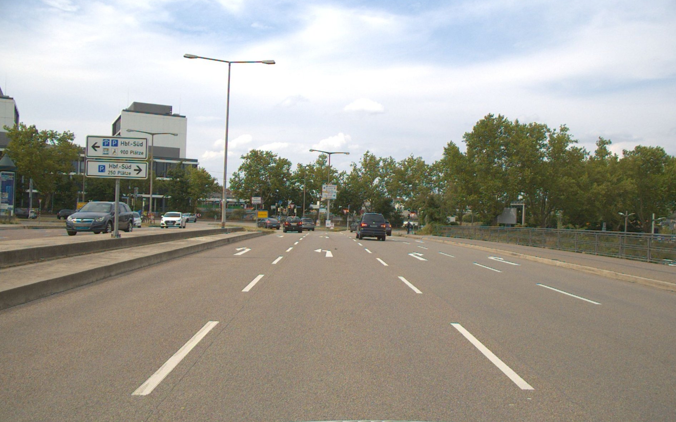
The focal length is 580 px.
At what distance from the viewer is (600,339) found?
7479 mm

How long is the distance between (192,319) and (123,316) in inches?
39.6

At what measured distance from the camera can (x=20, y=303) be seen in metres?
8.87

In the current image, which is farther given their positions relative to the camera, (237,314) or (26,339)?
(237,314)

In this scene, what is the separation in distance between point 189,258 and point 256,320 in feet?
34.2

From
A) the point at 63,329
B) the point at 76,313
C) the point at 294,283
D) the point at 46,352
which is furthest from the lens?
the point at 294,283

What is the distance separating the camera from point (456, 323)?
8048 mm

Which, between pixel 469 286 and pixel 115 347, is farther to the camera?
pixel 469 286

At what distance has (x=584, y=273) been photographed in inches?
689

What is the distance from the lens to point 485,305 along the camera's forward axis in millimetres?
9950

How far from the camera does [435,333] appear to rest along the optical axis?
7406mm

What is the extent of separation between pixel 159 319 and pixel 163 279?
4.68m

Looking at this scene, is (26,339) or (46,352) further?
(26,339)

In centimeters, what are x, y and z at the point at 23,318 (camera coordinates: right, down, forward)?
(-424, 138, 785)

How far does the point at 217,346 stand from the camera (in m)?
6.51

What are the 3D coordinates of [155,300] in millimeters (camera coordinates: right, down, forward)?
(-3009, 1406, 9549)

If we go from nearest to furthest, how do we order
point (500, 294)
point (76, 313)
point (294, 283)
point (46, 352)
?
1. point (46, 352)
2. point (76, 313)
3. point (500, 294)
4. point (294, 283)

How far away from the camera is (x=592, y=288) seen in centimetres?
1338

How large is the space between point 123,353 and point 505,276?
11.3 metres

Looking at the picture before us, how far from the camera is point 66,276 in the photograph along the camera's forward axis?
414 inches

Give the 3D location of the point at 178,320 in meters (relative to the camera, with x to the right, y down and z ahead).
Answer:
(-2.15, 1.41, 7.82)

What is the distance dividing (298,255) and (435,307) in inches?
417

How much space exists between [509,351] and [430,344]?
0.90 metres
